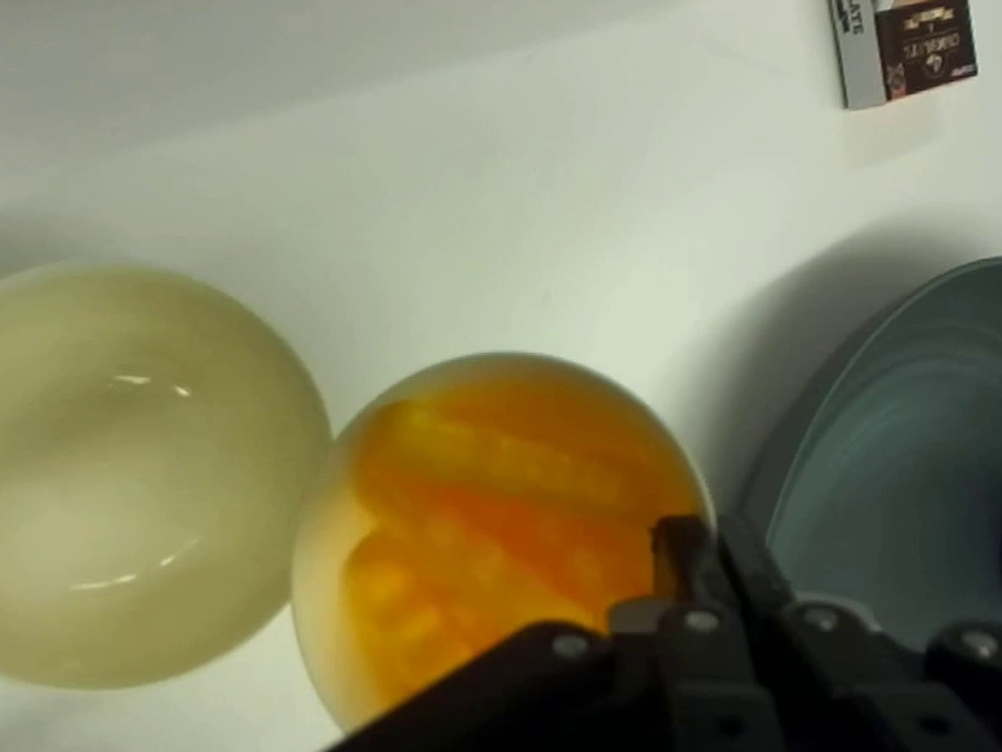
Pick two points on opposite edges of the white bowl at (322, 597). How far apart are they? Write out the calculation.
Physical span ~ 7.4 cm
Edges: (293, 588), (673, 438)
Span in pixels = sqrt((673 - 293)**2 + (588 - 438)**2) = 409 px
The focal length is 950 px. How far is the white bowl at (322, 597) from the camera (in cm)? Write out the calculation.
Distance = focal length * physical span / span in pixels = 950 * 7.4 / 409 = 17.2 cm
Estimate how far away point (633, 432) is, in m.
0.169
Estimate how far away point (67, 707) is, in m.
0.218
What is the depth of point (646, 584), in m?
0.159
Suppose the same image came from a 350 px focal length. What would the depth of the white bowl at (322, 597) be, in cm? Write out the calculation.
Distance = focal length * physical span / span in pixels = 350 * 7.4 / 409 = 6.3 cm
